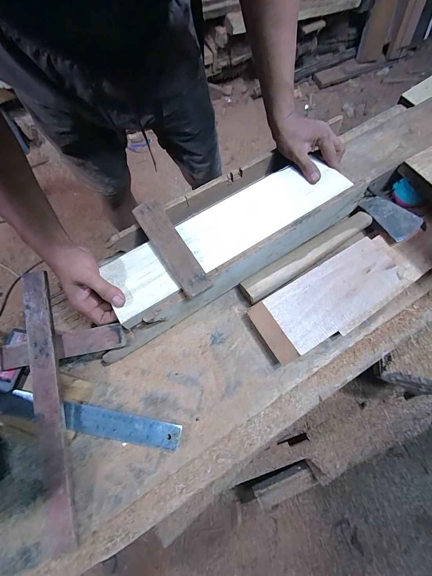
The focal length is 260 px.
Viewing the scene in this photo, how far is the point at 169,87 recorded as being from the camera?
1.646ft

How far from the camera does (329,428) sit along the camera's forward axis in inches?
31.59

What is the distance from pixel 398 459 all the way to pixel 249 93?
1.993 meters

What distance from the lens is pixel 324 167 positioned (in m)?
0.477

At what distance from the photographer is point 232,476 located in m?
0.604

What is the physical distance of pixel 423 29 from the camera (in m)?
1.663

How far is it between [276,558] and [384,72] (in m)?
2.572

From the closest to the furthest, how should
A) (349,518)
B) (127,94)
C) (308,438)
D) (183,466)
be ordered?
(183,466) < (127,94) < (308,438) < (349,518)

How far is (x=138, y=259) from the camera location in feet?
1.361

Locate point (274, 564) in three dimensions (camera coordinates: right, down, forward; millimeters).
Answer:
(232, 1084, 1017)

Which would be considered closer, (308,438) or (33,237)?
(33,237)

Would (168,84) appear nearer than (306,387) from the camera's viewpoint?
No

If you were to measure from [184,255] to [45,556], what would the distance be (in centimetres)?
45.5

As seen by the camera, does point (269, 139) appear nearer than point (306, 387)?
No

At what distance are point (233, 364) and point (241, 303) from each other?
0.359 ft

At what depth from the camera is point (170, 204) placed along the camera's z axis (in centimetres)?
45.3

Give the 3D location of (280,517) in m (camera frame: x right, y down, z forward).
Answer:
(0.269, 0.949, 1.074)

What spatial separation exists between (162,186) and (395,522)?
182.3cm

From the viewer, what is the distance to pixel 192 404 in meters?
0.419

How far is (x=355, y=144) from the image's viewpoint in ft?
1.771

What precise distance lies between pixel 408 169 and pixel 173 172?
3.603 ft

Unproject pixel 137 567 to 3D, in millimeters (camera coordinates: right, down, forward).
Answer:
(-295, 1045, 969)

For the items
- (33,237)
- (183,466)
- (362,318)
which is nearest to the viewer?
(33,237)
